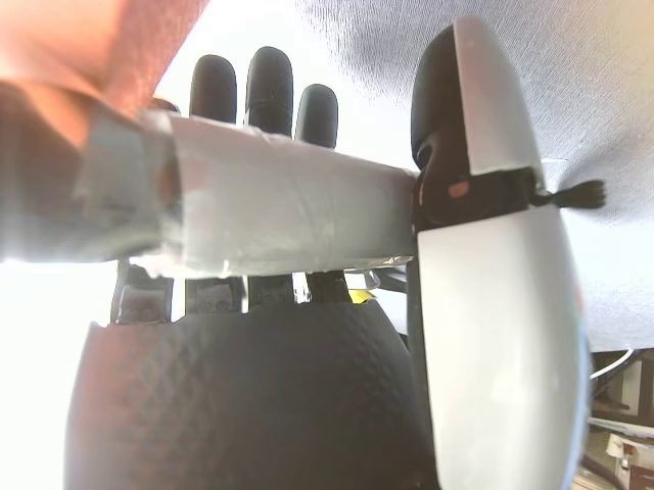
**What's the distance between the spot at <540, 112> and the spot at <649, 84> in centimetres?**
3.6 centimetres.

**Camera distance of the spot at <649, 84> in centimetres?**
10.6 centimetres.

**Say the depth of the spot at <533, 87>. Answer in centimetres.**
12.3 centimetres.

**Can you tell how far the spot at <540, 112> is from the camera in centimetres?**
13.1 centimetres.

